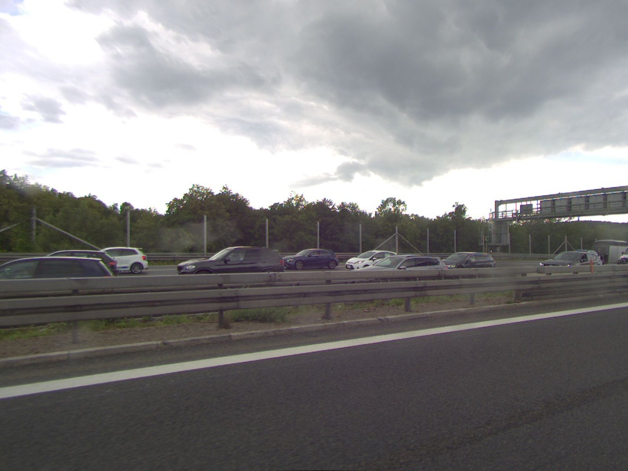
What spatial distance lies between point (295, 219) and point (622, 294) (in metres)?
58.8

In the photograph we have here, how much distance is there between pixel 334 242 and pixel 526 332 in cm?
6902

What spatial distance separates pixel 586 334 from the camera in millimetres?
6302

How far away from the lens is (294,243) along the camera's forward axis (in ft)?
217

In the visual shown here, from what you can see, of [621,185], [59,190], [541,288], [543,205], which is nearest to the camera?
[541,288]

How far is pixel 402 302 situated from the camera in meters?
9.48

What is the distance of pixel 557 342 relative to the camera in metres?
5.75

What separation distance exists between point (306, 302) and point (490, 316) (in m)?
3.72

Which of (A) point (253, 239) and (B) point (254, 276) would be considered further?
(A) point (253, 239)

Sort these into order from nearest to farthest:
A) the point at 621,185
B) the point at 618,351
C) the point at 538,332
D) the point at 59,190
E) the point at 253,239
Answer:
the point at 618,351
the point at 538,332
the point at 621,185
the point at 59,190
the point at 253,239

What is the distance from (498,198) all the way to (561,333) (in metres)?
53.9

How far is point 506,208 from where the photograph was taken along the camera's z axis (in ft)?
173

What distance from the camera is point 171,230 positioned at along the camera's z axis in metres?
62.1

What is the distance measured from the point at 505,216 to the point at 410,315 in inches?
2036

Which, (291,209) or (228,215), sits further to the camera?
(291,209)

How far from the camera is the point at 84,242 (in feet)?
110

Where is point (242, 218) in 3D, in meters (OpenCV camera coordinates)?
(-14.10, -3.17, 76.32)

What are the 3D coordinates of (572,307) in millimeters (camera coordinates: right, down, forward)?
(6080, 1634, 8964)

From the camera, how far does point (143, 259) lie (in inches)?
868

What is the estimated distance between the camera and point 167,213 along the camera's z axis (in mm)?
64973

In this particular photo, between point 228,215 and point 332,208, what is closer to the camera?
point 228,215

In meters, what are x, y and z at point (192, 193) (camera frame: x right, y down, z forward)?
(-20.55, -6.77, 65.80)

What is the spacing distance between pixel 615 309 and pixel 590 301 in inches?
42.1
